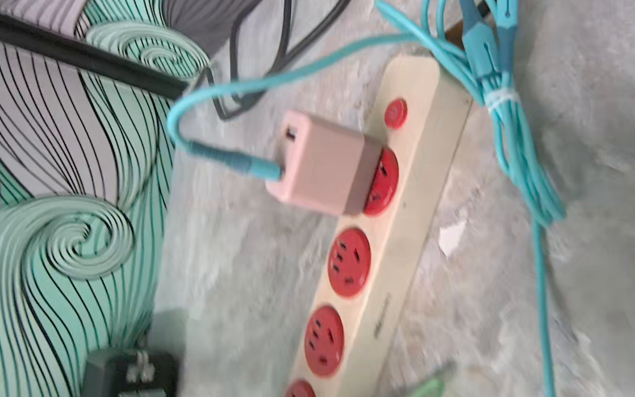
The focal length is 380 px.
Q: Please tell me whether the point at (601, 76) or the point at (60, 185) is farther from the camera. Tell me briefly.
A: I'd go with the point at (60, 185).
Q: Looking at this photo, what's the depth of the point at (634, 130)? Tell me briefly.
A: About 13 cm.
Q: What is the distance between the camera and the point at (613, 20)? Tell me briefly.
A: Roughly 14 cm from the viewpoint.
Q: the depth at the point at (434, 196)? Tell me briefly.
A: I'd say 20 cm.
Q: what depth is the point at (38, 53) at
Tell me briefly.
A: Approximately 69 cm.
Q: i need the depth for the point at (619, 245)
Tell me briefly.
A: The depth is 12 cm.
